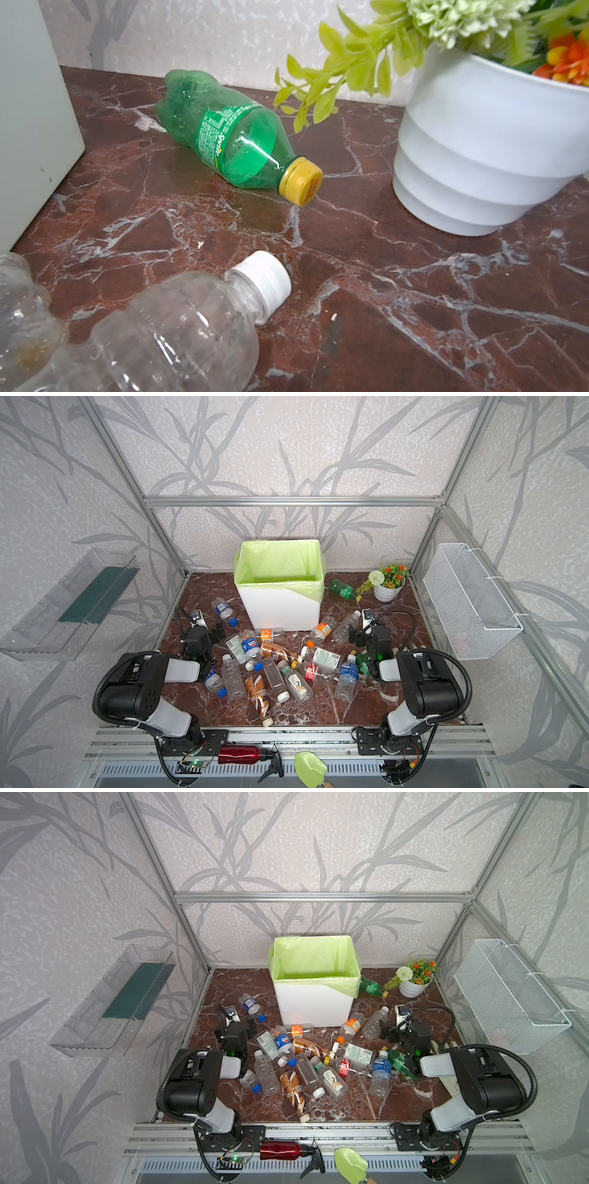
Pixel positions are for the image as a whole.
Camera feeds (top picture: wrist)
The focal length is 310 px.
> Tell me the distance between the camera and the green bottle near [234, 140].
22.8 centimetres
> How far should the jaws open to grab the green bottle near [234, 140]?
5.7 centimetres
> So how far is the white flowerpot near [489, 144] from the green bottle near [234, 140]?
15.7 centimetres
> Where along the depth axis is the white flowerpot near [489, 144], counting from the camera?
17.8 centimetres
